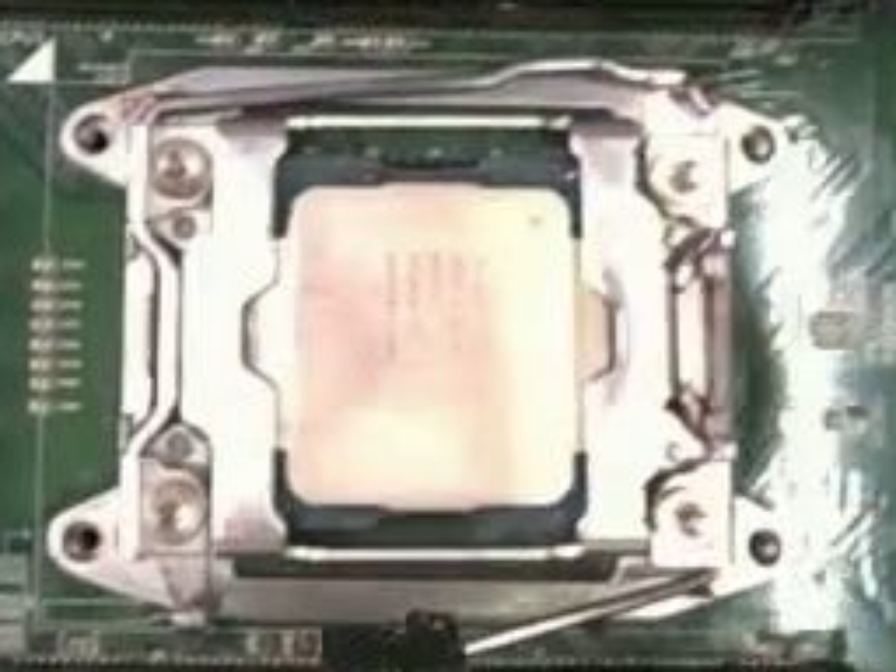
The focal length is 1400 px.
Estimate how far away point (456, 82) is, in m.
0.193
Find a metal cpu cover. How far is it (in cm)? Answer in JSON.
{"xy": [428, 362], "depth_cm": 18.6}
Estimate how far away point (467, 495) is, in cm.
18.5
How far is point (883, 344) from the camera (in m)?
0.196
